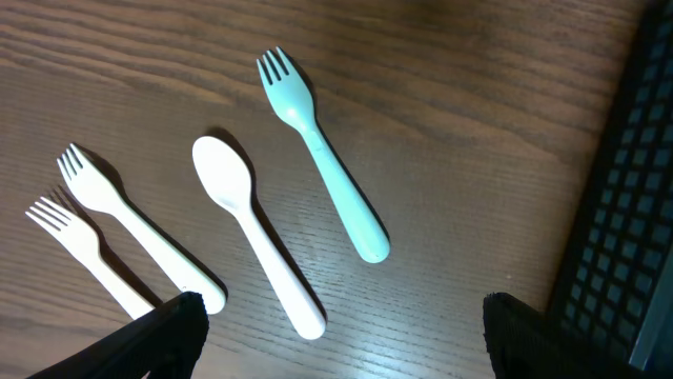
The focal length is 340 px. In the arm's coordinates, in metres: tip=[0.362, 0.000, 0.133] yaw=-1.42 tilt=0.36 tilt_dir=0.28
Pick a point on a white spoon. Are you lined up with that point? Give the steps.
White spoon: pixel (221, 166)
Going straight down, the gripper lands at: (348, 221)
Gap right in the picture ≈ -0.086 m
Gap up in the picture ≈ 0.035 m
Picture right, in the arm's axes = (cos(yaw), sin(yaw)) = (cos(-1.42), sin(-1.42)) = (0.150, -0.989)
Picture up, in the arm's axes = (-sin(yaw), cos(yaw)) = (0.989, 0.150)
Move = gap right * picture right + gap up * picture up = -0.086 * (0.150, -0.989) + 0.035 * (0.989, 0.150) = (0.022, 0.090) m
Goal = tip + move = (0.362, 0.000) + (0.022, 0.090) = (0.384, 0.090) m
Distance to move = sqrt(0.022^2 + 0.090^2) = 0.093 m
Lined up (within 0.02 m)? 0.093 >= 0.02, so no
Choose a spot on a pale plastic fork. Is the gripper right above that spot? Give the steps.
Pale plastic fork: pixel (286, 88)
Going straight down, the gripper lands at: (348, 221)
Gap right in the picture ≈ -0.041 m
Gap up in the picture ≈ 0.086 m
Picture right, in the arm's axes = (cos(yaw), sin(yaw)) = (cos(-1.42), sin(-1.42)) = (0.150, -0.989)
Picture up, in the arm's axes = (-sin(yaw), cos(yaw)) = (0.989, 0.150)
Move = gap right * picture right + gap up * picture up = -0.041 * (0.150, -0.989) + 0.086 * (0.989, 0.150) = (0.079, 0.053) m
Goal = tip + move = (0.362, 0.000) + (0.079, 0.053) = (0.441, 0.053) m
Distance to move = sqrt(0.079^2 + 0.053^2) = 0.095 m
Lined up (within 0.02 m)? 0.095 >= 0.02, so no
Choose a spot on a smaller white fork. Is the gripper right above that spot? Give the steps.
Smaller white fork: pixel (64, 225)
Going straight down, the gripper lands at: (348, 221)
Gap right in the picture ≈ -0.208 m
Gap up in the picture ≈ -0.009 m
Picture right, in the arm's axes = (cos(yaw), sin(yaw)) = (cos(-1.42), sin(-1.42)) = (0.150, -0.989)
Picture up, in the arm's axes = (-sin(yaw), cos(yaw)) = (0.989, 0.150)
Move = gap right * picture right + gap up * picture up = -0.208 * (0.150, -0.989) + (-0.009) * (0.989, 0.150) = (-0.040, 0.204) m
Goal = tip + move = (0.362, 0.000) + (-0.040, 0.204) = (0.322, 0.204) m
Distance to move = sqrt((-0.040)^2 + 0.204^2) = 0.208 m
Lined up (within 0.02 m)? 0.208 >= 0.02, so no
